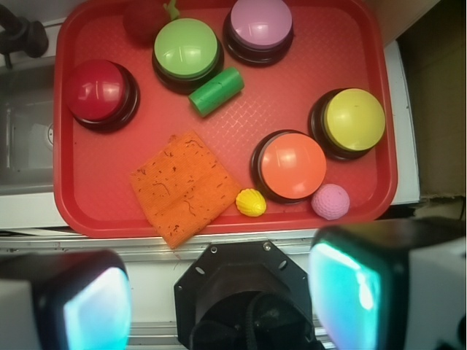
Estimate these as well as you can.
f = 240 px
In reality, the pink ball at pixel (330, 200) is 3.8 centimetres wide.
A grasp on the orange cloth at pixel (184, 189) requires a jaw opening of about 10.0 centimetres.
The orange button at pixel (294, 160) has a width of 7.0 centimetres.
